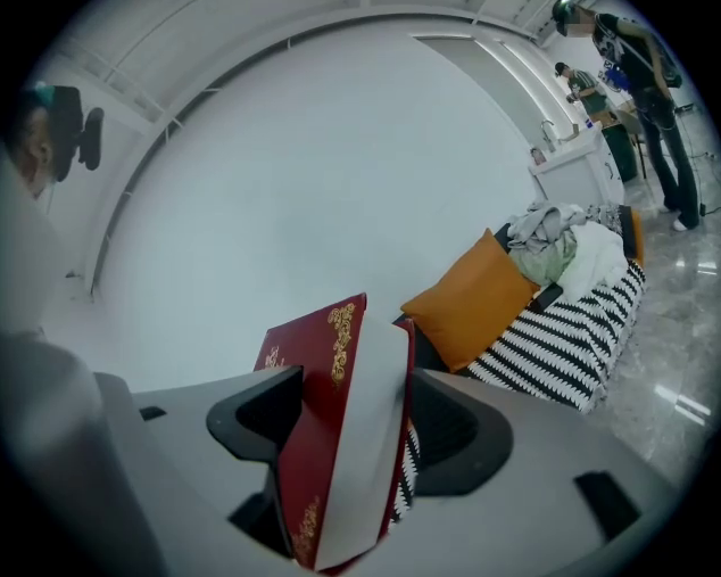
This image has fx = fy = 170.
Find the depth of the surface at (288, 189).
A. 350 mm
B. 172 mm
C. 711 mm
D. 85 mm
C
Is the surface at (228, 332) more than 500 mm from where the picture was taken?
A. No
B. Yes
B
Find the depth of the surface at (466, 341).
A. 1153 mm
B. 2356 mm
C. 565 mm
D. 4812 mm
C
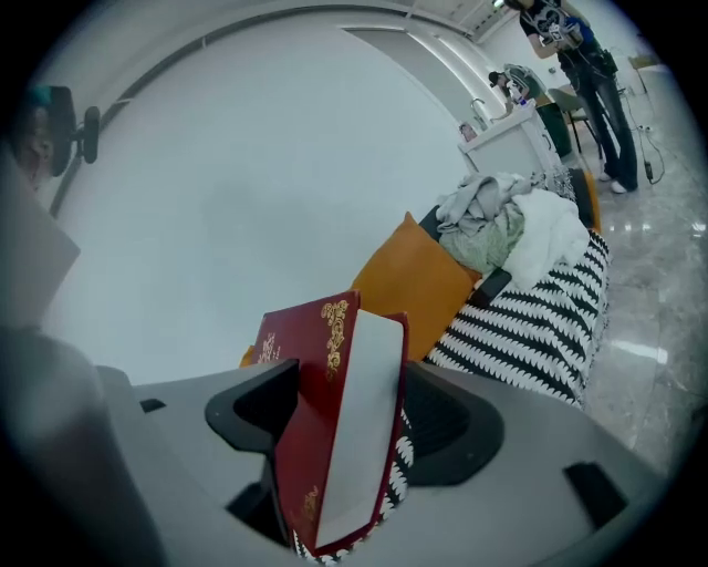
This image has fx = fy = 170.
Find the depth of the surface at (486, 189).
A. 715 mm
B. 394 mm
B
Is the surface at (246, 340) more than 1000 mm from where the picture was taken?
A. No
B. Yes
A
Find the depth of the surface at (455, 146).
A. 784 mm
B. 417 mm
A
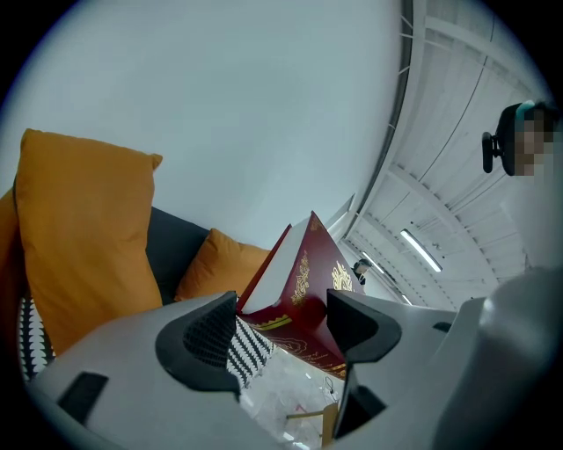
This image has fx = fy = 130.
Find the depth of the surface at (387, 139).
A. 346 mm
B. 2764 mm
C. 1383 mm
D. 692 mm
C
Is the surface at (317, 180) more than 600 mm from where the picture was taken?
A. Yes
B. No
A
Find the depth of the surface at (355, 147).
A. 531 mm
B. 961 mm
B
